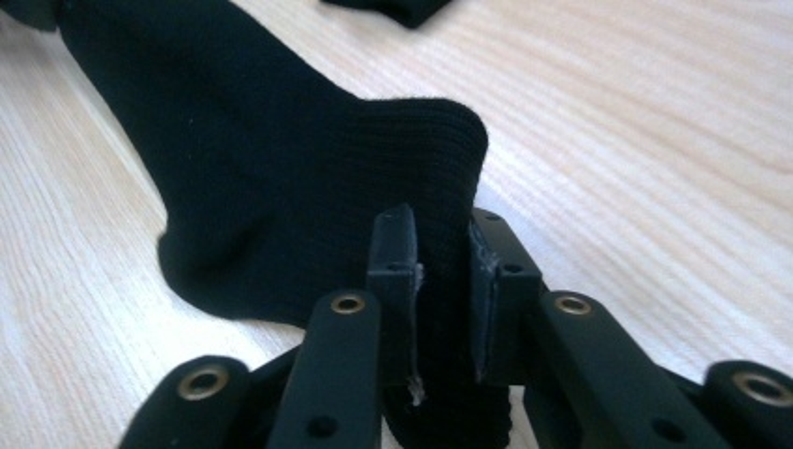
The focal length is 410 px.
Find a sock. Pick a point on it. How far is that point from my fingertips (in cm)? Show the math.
Where the fingertips would meet: at (428, 247), depth ≈ 11.2 cm
Sock: at (279, 158), depth ≈ 14.2 cm
Forward = object depth - fingertip depth = 14.2 - 11.2 = 3.0 cm
Right of the fingertips ≈ -4.9 cm
Down from the fingertips ≈ -3.0 cm
Total distance = √(forward² + right² + down²) = √(3.0² + (-4.9)² + (-3.0)²) = 6.5 cm
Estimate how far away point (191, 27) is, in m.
0.161
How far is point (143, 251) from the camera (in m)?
0.150
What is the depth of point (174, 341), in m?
0.133
